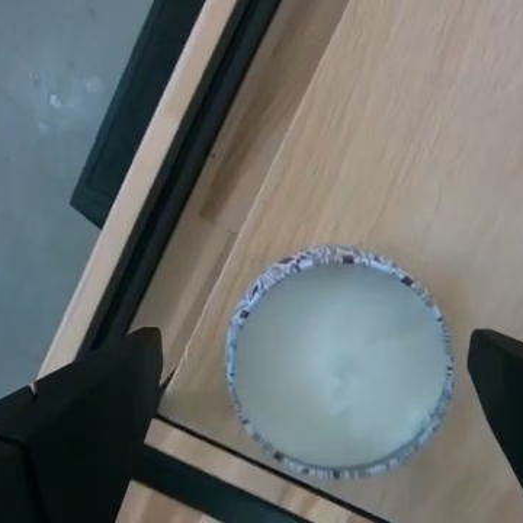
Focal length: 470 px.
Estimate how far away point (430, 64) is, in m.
0.191
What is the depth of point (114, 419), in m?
0.081
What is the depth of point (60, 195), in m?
1.140
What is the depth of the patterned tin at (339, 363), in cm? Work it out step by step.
Real span ≈ 6.2 cm
Opposite edges: (339, 247), (339, 478)
Apparent span = 478 - 247 = 231 px
Distance from the camera = focal length * real span / apparent span = 470 * 6.2 / 231 = 12.6 cm
